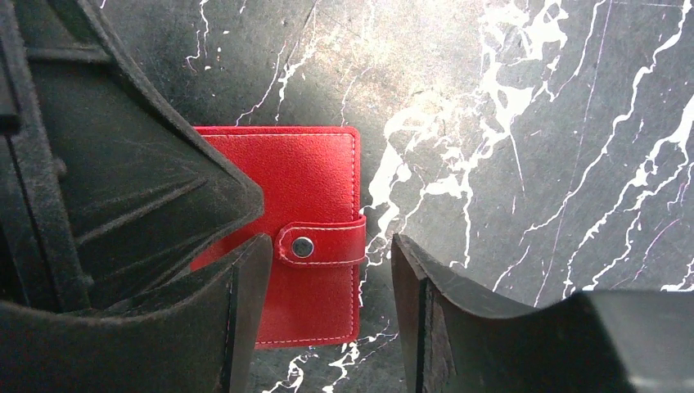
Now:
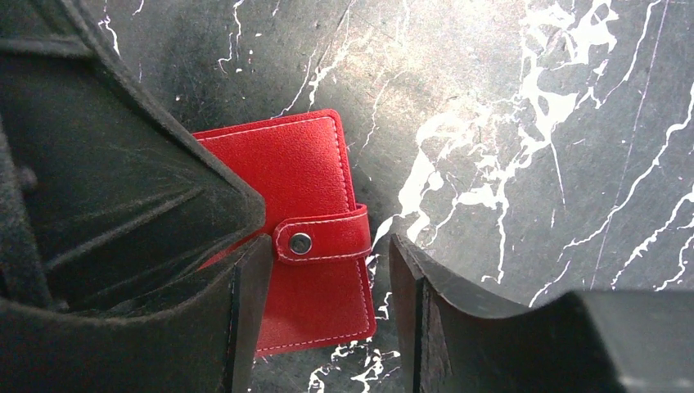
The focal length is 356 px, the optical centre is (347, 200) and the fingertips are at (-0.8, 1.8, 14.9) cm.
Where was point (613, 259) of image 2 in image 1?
[568, 242]
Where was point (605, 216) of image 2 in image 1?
[560, 202]
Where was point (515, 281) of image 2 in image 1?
[480, 265]
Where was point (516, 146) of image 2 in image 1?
[479, 138]
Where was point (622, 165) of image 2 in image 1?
[574, 154]
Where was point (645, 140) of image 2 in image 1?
[594, 130]
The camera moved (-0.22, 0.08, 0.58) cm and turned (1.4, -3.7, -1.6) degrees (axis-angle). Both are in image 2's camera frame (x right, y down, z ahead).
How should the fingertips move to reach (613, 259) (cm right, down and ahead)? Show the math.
Match in image 1: (568, 242)
Lens distortion: small
Without the rotation = (568, 242) rotated by (-1.4, 3.7, 1.6) degrees = (601, 260)
Parallax in x = 601 - 613 = -12 px
Pixels from centre = 601 - 347 = 254 px
Depth = (focal length * move right - pixels from centre * move ahead) / parallax = (356 * (-0.22) - 254 * 0.58) / (-12) = (-78.32 - 147.32) / (-12) = -225.64 / (-12) = 18.8 cm
Right of the camera ~ 14.2 cm
Down from the camera ~ 3.2 cm
Offset = (right, down, depth) - fingertips = (14.2, 3.2, 18.8) - (-0.8, 1.8, 14.9) = (15.0, 1.4, 3.9) cm
Would closing now pinch that exact spot? no
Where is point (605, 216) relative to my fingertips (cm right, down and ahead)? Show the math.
Match in image 1: (560, 202)
Lens distortion: small
Without the rotation = (560, 202) rotated by (-1.4, 3.7, 1.6) degrees = (592, 218)
Parallax in x = 592 - 605 = -13 px
Pixels from centre = 592 - 347 = 245 px
Depth = (focal length * move right - pixels from centre * move ahead) / parallax = (356 * (-0.22) - 245 * 0.58) / (-13) = (-78.32 - 142.1) / (-13) = -220.42 / (-13) = 17.0 cm
Right of the camera ~ 12.5 cm
Down from the camera ~ 0.8 cm
Offset = (right, down, depth) - fingertips = (12.5, 0.8, 17.0) - (-0.8, 1.8, 14.9) = (13.3, -1.0, 2.1) cm
Would closing now pinch that exact spot? no
